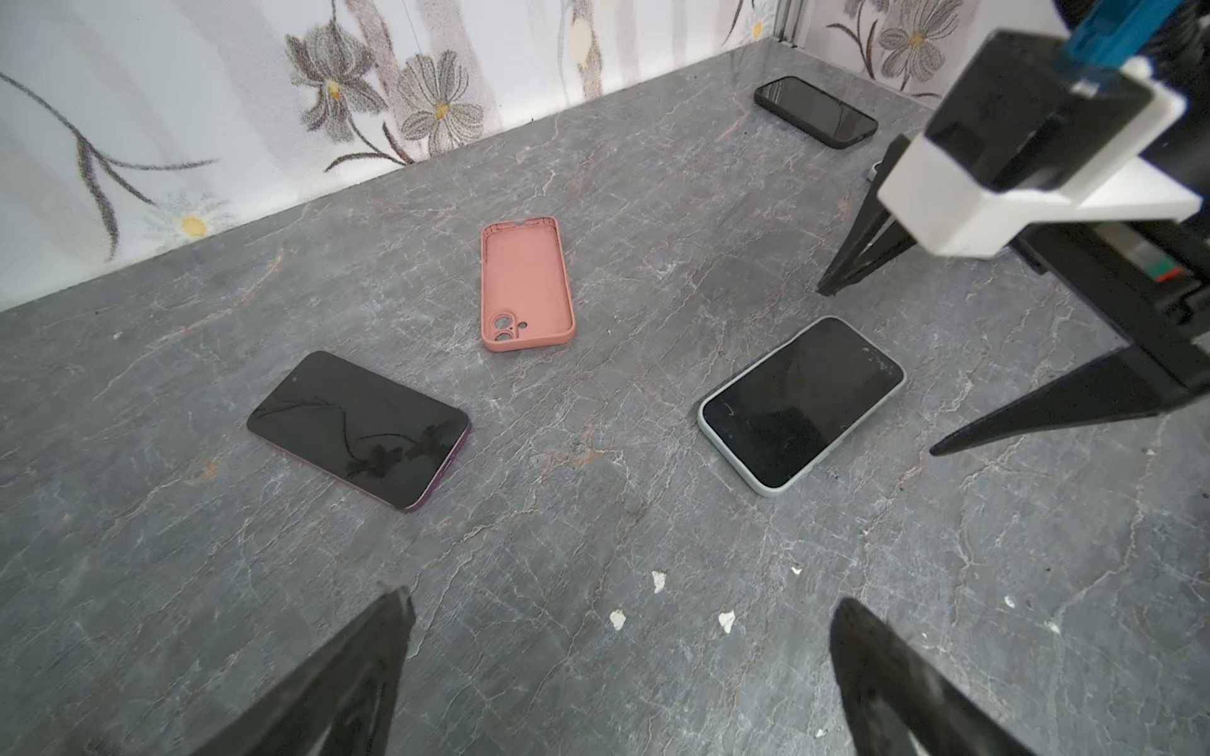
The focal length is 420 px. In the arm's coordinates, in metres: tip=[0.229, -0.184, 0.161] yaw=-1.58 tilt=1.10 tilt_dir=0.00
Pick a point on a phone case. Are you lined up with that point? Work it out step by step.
Phone case: pixel (527, 287)
Spot straight below the gripper: (620, 669)
Offset right in the image: about -0.079 m
Offset up in the image: about 0.264 m
Image right, in the arm's axes = (cos(yaw), sin(yaw)) = (cos(-1.58), sin(-1.58)) = (-0.009, -1.000)
Image up, in the arm's axes = (-sin(yaw), cos(yaw)) = (1.000, -0.009)
Move = offset right * image right + offset up * image up = -0.079 * (-0.009, -1.000) + 0.264 * (1.000, -0.009) = (0.265, 0.077) m
New position = tip + move = (0.229, -0.184) + (0.265, 0.077) = (0.494, -0.107) m
Length of the move = sqrt(0.265^2 + 0.077^2) = 0.276 m
Lined up (within 0.02 m)? 0.276 >= 0.02, so no
